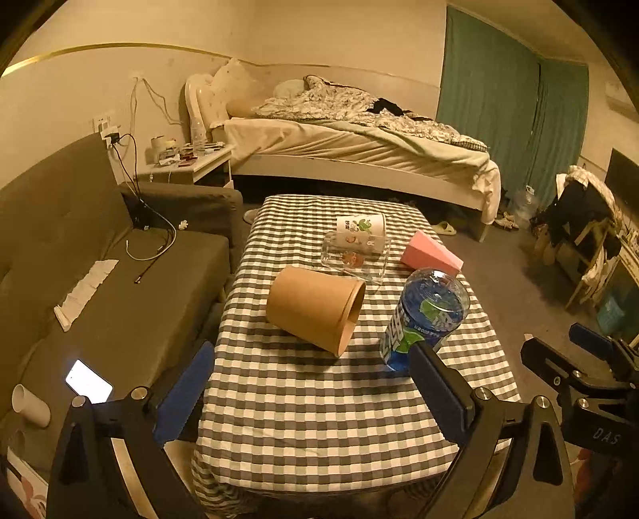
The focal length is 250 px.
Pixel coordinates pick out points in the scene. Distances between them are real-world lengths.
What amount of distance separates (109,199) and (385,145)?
1430 millimetres

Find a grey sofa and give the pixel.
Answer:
(80, 280)

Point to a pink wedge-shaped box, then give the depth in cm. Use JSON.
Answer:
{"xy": [431, 254], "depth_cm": 35.7}

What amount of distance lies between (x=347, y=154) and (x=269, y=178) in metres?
0.580

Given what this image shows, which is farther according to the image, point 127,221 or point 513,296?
point 513,296

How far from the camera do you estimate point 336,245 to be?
41.2cm

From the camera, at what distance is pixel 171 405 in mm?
67

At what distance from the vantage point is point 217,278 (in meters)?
0.796

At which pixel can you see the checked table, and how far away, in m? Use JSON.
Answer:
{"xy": [320, 399], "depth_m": 0.231}

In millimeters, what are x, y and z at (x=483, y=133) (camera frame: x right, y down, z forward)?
(2225, -1803, 2203)

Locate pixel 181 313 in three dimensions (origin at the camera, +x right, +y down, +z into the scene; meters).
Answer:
(-0.338, 0.105, 0.576)

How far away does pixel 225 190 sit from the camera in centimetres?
79.4

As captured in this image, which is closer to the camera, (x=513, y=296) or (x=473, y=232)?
(x=513, y=296)

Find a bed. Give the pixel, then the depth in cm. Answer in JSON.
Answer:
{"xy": [360, 148], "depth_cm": 130.0}

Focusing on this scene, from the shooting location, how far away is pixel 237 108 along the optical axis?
1421mm

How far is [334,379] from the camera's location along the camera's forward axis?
250 mm

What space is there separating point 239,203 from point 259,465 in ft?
2.578

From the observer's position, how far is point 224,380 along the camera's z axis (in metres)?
0.236

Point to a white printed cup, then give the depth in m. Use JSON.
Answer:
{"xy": [362, 226], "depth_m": 0.393}

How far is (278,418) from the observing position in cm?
21.1

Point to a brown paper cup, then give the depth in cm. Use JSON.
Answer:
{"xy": [316, 310], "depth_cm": 23.7}

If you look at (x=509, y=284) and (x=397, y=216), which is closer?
(x=397, y=216)

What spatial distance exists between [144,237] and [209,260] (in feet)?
1.058
